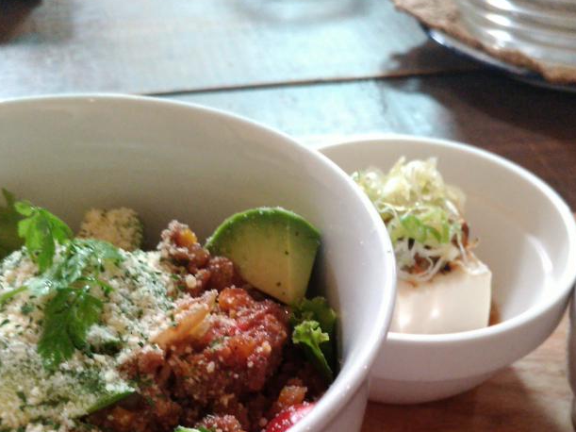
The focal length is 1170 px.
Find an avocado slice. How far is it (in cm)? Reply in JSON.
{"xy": [269, 250], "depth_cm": 34.3}
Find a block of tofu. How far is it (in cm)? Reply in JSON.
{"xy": [444, 302], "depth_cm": 41.6}
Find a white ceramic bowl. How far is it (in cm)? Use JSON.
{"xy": [504, 247], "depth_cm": 45.4}
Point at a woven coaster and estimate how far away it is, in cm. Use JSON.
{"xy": [449, 23], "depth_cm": 64.1}
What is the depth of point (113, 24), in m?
0.700
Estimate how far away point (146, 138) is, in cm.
36.4
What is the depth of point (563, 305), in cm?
39.3
